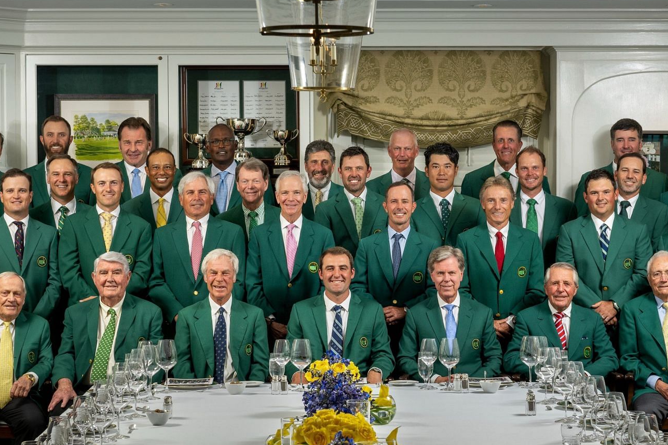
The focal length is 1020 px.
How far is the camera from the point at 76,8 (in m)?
6.96

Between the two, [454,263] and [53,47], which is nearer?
[454,263]

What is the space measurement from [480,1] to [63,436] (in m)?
4.57

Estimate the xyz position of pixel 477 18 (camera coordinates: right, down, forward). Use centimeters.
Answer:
(100, -142, 713)

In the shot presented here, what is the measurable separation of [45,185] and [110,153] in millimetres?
813

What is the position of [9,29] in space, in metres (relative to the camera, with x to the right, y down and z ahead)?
(-2.22, -1.32, 7.05)

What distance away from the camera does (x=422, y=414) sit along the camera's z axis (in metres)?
3.91

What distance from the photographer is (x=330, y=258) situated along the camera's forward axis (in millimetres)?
5026

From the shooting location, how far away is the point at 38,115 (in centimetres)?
730

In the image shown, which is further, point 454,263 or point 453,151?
point 453,151

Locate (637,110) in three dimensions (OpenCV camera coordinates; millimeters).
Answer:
(2207, -813, 7373)

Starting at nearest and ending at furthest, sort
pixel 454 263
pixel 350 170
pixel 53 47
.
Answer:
1. pixel 454 263
2. pixel 350 170
3. pixel 53 47

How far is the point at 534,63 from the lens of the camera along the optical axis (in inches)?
305

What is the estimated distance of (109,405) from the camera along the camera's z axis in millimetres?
3720

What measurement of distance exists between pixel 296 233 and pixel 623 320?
1854 millimetres

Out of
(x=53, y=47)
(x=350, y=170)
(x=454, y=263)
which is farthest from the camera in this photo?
(x=53, y=47)

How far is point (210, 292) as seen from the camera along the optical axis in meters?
5.06

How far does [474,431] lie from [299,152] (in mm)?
4146

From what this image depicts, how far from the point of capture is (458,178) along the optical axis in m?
7.93

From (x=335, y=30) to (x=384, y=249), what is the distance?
2.96 metres

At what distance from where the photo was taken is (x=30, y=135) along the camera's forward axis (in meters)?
7.24

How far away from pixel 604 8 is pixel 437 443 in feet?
14.5

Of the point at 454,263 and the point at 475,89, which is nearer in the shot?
the point at 454,263
